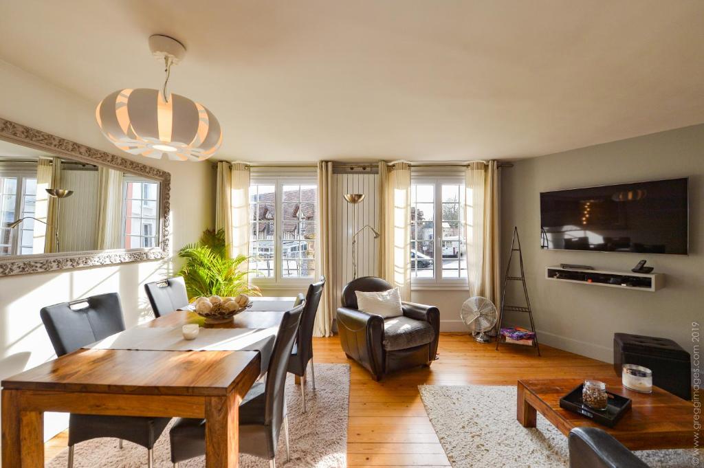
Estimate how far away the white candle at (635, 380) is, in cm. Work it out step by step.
Edge pixels: (621, 378), (652, 378)
Real span parallel to the image plane ≈ 21.0 cm
Apparent span = 652 − 621 = 31 px
Focal length ≈ 300 px
Depth = focal length × real span ÷ apparent span = 300 × 21.0 ÷ 31 = 203.2 cm
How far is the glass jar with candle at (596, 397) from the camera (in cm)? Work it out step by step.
Edge pixels: (594, 380), (594, 409)
Real span parallel to the image plane ≈ 17.6 cm
Apparent span = 409 − 380 = 29 px
Depth = focal length × real span ÷ apparent span = 300 × 17.6 ÷ 29 = 182.1 cm
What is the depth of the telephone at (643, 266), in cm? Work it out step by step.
Edge pixels: (631, 269), (653, 269)
Real span parallel to the image plane ≈ 22.5 cm
Apparent span = 653 − 631 = 22 px
Depth = focal length × real span ÷ apparent span = 300 × 22.5 ÷ 22 = 306.8 cm
